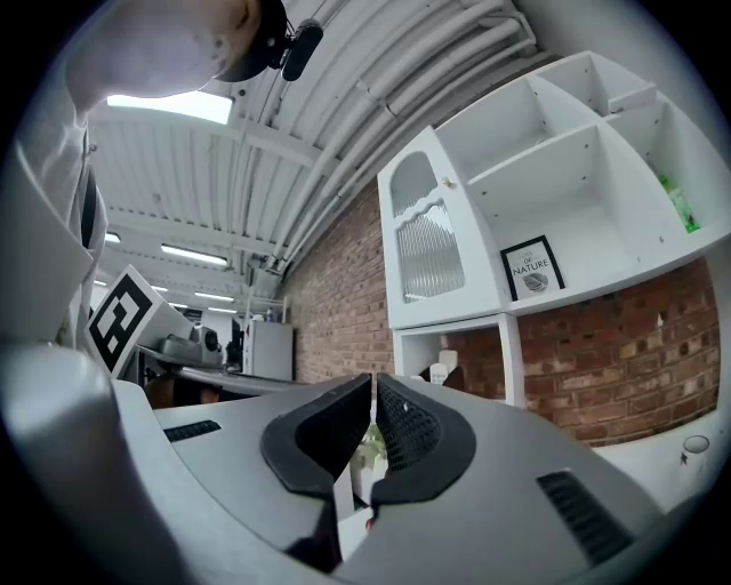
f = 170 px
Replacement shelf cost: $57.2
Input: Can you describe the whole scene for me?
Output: A dark two-fingered gripper points forward at the bottom of a wide, fisheye view. On the right, a white cabinet with a ribbed glass door and open shelves stands by the wall, holding a small black-framed picture. On the left there is a tilted black-and-white marker, with long ceiling lights and pipes overhead.
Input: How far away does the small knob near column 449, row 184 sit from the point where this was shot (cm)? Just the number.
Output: 37.9
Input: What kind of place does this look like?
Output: It looks like a large indoor workspace with a white ceiling and exposed pipes.
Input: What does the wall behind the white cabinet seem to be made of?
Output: It seems to be made of reddish-brown bricks.
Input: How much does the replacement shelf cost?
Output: It costs $57.2.
